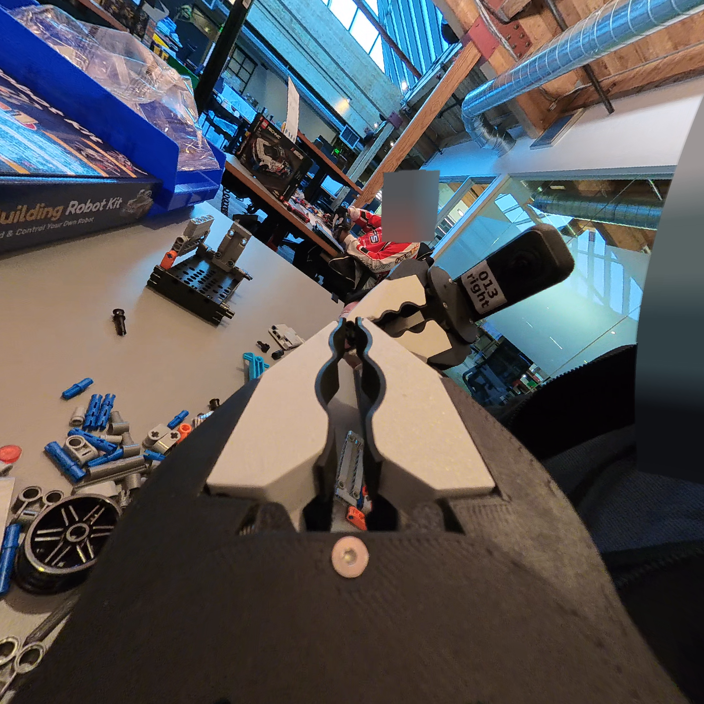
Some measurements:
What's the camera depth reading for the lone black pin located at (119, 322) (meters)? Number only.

0.226

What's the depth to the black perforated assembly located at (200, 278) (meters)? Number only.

0.314

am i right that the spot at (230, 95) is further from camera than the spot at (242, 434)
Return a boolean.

True

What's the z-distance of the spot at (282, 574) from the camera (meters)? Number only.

0.047

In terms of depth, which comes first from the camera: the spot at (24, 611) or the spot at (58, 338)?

spot at (24, 611)

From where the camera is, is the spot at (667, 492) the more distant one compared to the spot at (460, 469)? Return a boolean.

True

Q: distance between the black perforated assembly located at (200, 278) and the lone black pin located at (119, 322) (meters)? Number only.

0.105

